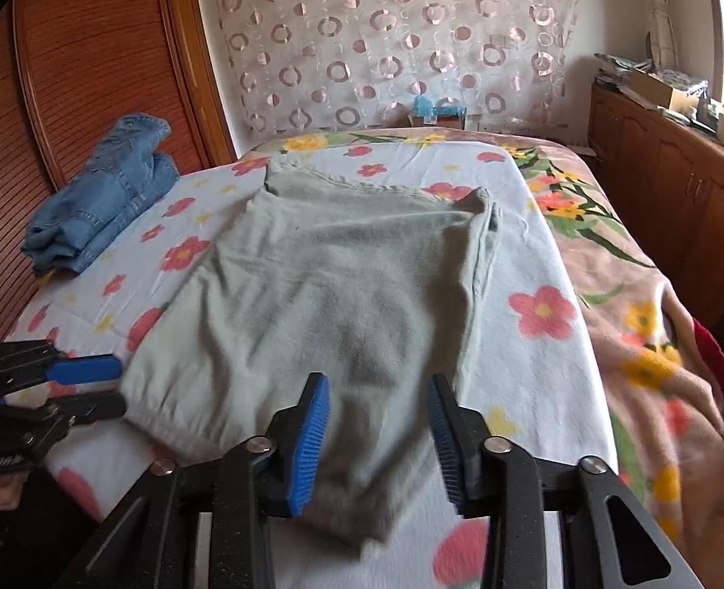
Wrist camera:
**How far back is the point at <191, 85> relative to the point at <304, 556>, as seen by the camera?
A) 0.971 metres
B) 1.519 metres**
A)

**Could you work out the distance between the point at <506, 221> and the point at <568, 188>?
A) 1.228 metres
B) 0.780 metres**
B)

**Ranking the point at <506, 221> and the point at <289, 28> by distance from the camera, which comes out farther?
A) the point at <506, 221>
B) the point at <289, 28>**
B)

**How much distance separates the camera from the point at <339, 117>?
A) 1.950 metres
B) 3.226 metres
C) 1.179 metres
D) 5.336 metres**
A)

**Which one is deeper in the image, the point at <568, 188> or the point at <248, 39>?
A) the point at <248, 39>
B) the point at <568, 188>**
A)

